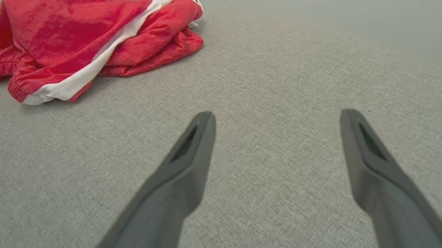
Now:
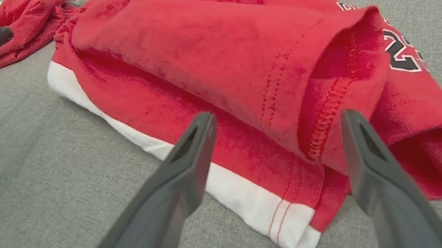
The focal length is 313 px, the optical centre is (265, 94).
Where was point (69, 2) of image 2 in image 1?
[190, 25]
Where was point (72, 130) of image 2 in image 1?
hidden
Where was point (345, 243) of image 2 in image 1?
out of view
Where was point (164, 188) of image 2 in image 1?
on the gripper
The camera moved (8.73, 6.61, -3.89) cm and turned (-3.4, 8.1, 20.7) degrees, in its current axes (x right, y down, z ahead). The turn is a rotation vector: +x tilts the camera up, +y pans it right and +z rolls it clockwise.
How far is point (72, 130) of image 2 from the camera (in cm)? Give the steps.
In image 1: hidden, so can't triangulate
Depth by eye: about 24.4 cm
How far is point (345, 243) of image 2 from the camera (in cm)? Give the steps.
In image 1: out of view, so can't triangulate
Depth by eye: about 14.0 cm
